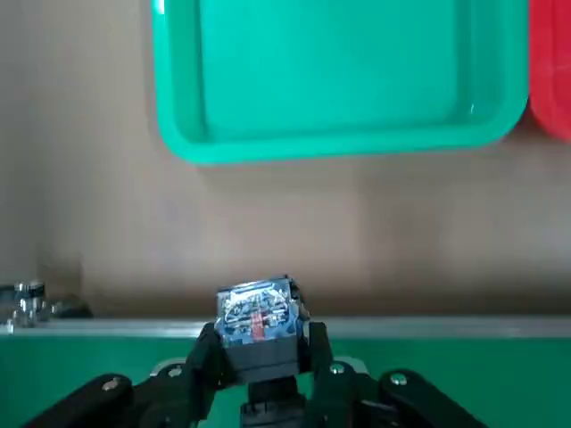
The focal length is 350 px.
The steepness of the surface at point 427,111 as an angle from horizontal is 3°.
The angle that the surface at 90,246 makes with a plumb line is 90°.
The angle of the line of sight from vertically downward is 9°.
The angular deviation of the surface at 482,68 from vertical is 40°.
